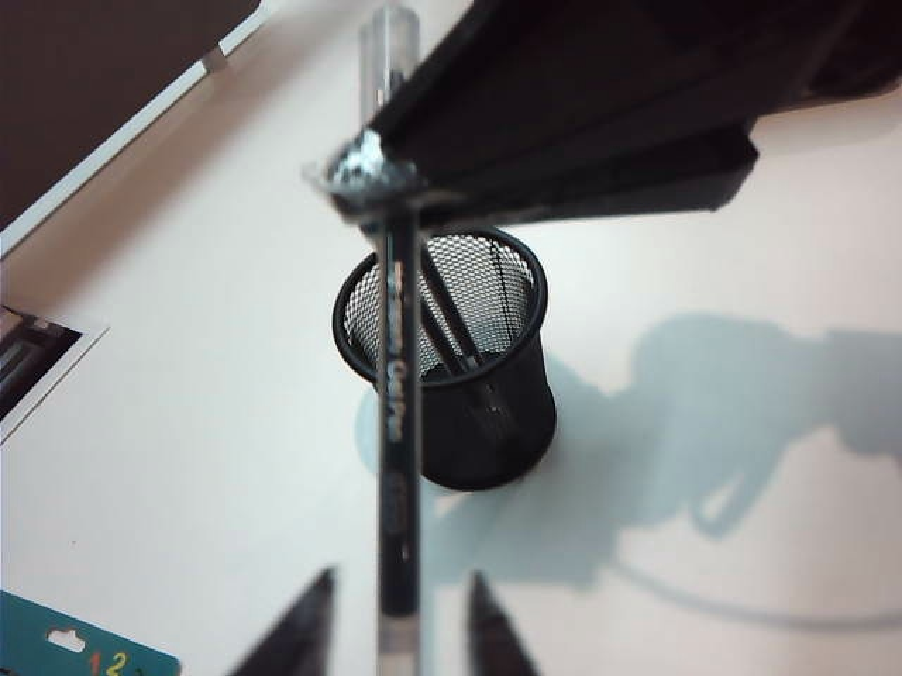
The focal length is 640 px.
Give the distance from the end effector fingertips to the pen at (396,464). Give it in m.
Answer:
0.029m
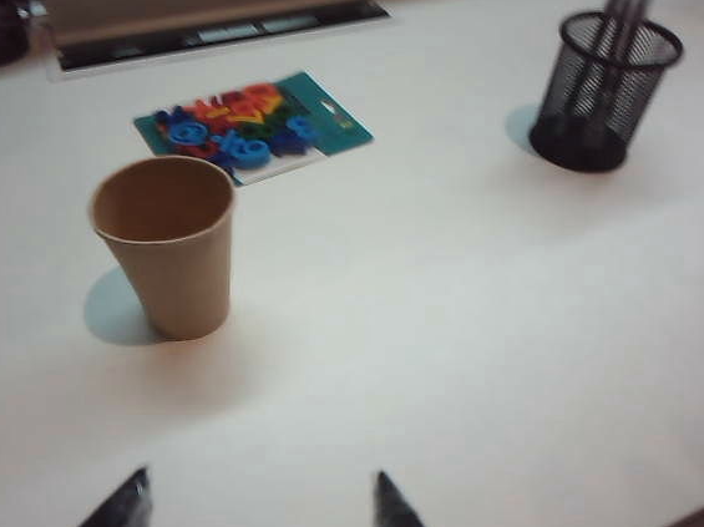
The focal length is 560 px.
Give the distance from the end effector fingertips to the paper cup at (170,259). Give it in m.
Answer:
0.208m
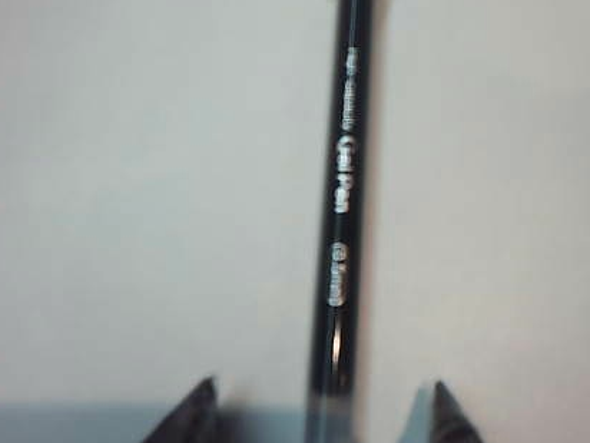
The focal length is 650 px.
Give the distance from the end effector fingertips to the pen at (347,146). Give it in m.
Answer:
0.047m
